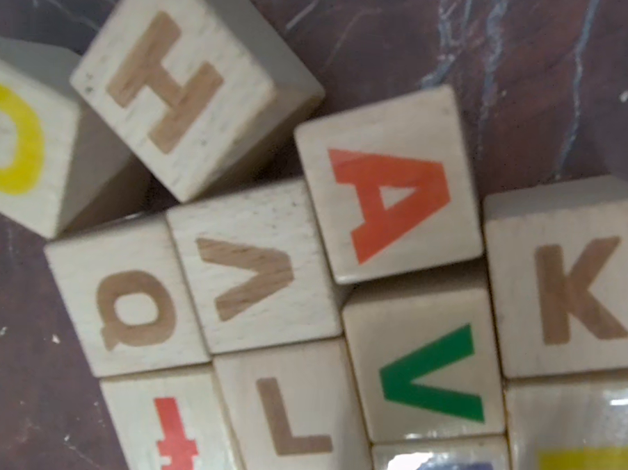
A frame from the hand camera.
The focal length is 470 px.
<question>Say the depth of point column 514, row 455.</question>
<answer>approx. 9.0 cm</answer>
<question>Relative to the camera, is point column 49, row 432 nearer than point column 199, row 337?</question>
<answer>no</answer>
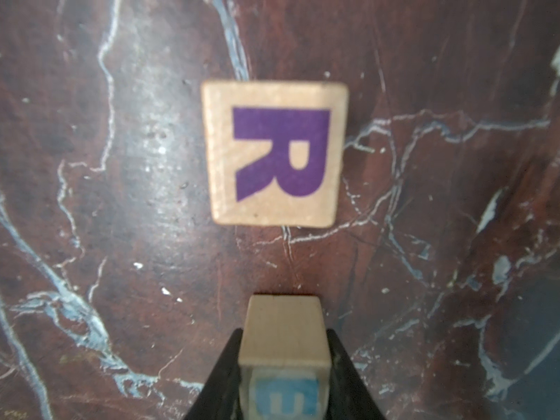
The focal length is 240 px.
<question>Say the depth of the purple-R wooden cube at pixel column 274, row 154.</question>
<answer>approx. 5.0 cm</answer>
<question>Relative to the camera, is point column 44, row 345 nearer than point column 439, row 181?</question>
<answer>no</answer>
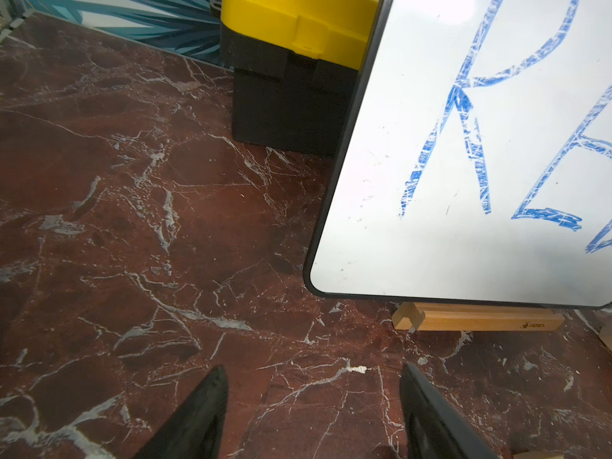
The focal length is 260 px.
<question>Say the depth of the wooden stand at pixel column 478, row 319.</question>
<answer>approx. 24.4 cm</answer>
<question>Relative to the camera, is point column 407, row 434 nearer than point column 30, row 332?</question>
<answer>yes</answer>
